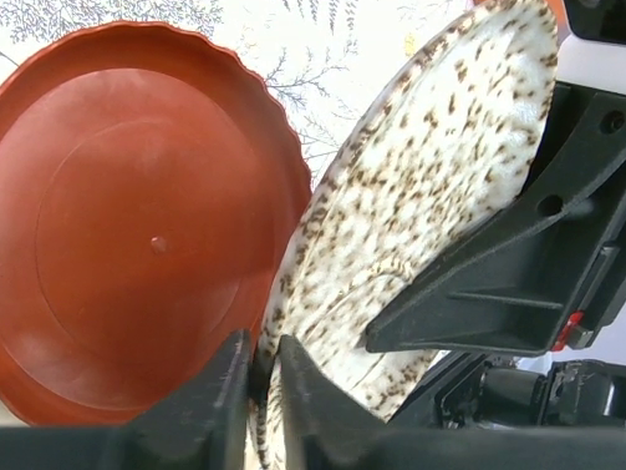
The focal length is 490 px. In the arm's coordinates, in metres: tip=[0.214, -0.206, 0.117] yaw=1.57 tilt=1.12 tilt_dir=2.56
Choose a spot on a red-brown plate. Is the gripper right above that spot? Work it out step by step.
Red-brown plate: at (127, 200)
Spot straight below the gripper: (118, 323)
Gap right in the image ≈ 0.003 m
Gap up in the image ≈ 0.052 m
Image right, in the arm's axes = (cos(yaw), sin(yaw)) = (cos(1.57), sin(1.57)) = (0.001, 1.000)
Image up, in the arm's axes = (-sin(yaw), cos(yaw)) = (-1.000, 0.001)
Move = gap right * image right + gap up * image up = 0.003 * (0.001, 1.000) + 0.052 * (-1.000, 0.001) = (-0.052, 0.003) m
Target = tip + move = (0.214, -0.206) + (-0.052, 0.003) = (0.162, -0.203) m
Distance to move = sqrt((-0.052)^2 + 0.003^2) = 0.052 m
Lined up (within 0.02 m)? 0.052 >= 0.02, so no
